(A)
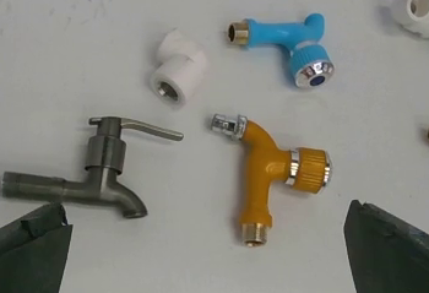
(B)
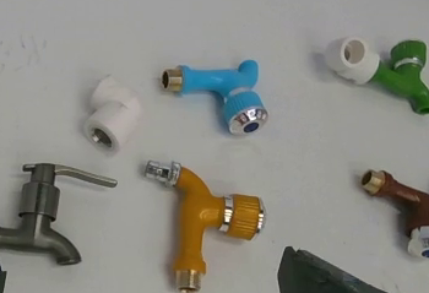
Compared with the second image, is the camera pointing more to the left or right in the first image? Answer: left
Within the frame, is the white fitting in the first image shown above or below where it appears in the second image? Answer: above
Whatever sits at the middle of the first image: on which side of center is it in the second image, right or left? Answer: left
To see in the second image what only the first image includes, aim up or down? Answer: down
